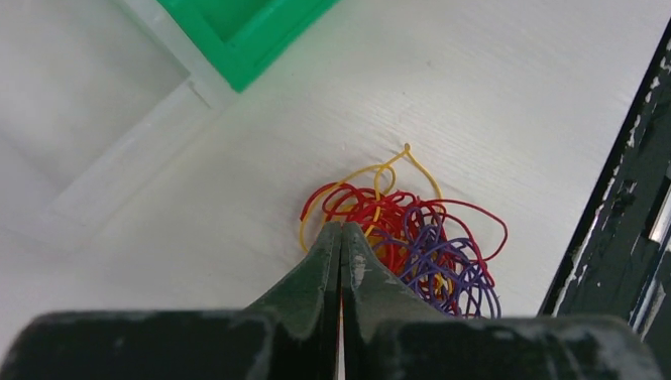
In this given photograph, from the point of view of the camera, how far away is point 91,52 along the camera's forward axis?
25.8cm

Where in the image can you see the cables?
(418, 246)

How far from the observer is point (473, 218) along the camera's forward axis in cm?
29.7

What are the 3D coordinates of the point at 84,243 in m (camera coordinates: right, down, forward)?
(-0.148, 0.031, 0.260)

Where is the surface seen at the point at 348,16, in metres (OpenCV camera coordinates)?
(0.009, -0.113, 0.280)

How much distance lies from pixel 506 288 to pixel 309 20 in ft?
0.722

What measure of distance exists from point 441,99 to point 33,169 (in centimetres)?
25.3

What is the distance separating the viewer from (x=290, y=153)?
0.909 feet

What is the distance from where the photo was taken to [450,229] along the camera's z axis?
11.57 inches

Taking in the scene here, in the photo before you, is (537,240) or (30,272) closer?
(30,272)

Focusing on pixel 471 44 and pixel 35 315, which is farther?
pixel 471 44

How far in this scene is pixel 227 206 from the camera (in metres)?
0.272

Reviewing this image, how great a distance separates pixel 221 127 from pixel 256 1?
0.082 metres

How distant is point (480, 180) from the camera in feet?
0.974

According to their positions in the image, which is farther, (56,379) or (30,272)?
(30,272)

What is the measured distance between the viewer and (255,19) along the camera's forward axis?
0.228 metres

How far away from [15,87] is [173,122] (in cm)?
10.4

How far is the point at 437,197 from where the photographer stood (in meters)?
0.292
